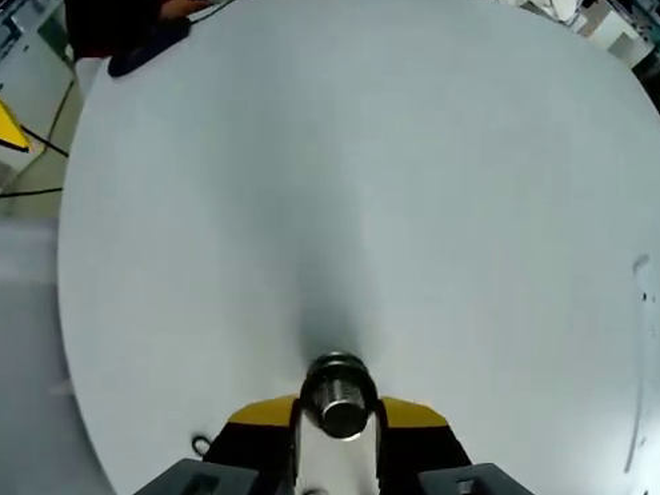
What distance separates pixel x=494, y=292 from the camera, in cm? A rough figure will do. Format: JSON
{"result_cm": 16}
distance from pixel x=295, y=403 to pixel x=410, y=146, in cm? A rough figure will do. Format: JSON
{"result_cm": 17}
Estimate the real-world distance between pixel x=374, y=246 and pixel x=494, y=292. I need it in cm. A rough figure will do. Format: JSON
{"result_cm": 9}
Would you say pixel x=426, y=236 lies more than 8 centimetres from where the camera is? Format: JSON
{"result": true}
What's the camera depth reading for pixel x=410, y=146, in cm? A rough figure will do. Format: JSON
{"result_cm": 19}
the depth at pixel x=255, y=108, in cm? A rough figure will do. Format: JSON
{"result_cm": 19}
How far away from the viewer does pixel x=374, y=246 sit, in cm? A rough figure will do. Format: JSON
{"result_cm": 17}
